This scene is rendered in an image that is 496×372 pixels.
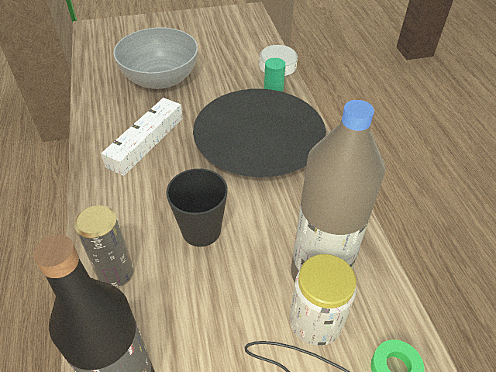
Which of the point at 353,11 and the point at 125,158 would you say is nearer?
the point at 125,158

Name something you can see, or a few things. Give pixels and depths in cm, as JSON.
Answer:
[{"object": "plate", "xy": [258, 132], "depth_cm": 89.7}, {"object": "can", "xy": [280, 53], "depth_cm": 102.8}]

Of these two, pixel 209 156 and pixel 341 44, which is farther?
pixel 341 44

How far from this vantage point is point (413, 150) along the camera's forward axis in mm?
1975

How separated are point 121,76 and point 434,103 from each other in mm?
1666

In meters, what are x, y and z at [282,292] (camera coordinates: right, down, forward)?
(0.050, 0.156, 0.671)

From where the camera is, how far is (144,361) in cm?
51.8

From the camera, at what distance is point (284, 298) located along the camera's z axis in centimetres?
66.5

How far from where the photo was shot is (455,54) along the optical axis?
8.136 ft

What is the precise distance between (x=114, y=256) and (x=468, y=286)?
1.324 m

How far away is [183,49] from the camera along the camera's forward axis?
40.70 inches

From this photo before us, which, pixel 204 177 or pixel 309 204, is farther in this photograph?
pixel 204 177

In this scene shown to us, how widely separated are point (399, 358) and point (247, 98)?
0.571 meters

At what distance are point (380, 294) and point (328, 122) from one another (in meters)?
1.505

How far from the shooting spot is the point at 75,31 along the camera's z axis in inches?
45.24

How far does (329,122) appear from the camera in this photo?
2.096m

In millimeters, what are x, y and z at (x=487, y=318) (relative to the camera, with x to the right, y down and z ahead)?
(762, 424, 1462)

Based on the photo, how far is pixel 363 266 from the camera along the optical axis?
70.3cm
